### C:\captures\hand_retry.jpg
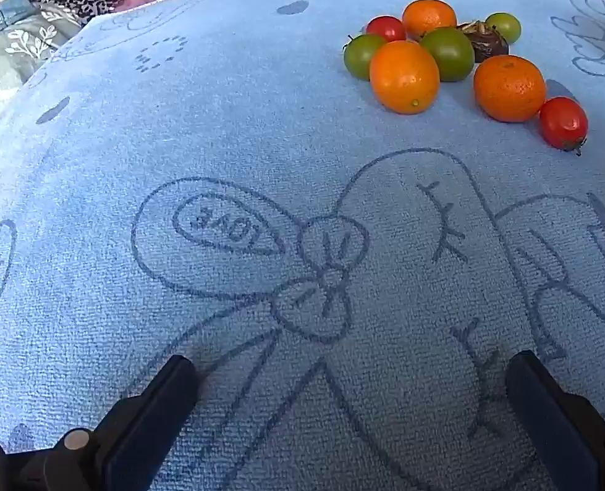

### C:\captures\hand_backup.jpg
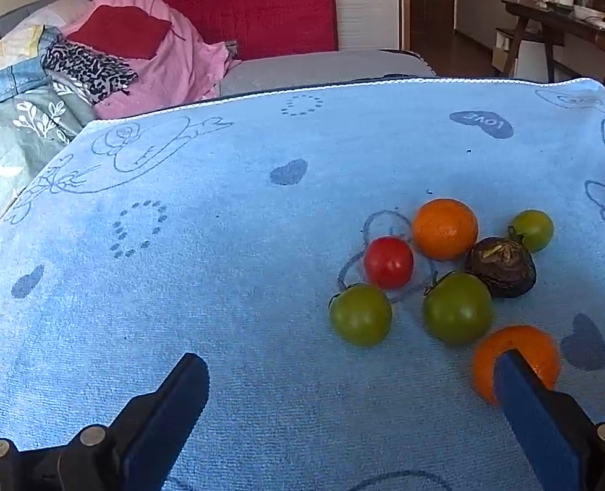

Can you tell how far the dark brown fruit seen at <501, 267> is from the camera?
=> Depth: 7.2 in.
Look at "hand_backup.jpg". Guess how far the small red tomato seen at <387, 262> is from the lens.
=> Roughly 7.7 in from the viewpoint.
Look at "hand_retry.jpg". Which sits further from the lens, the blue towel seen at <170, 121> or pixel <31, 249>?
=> The farther one is the blue towel seen at <170, 121>.
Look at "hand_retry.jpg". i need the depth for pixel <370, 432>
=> Looks like 3.9 in.
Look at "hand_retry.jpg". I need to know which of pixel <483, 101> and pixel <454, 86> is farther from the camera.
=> Pixel <454, 86>, it's more distant.
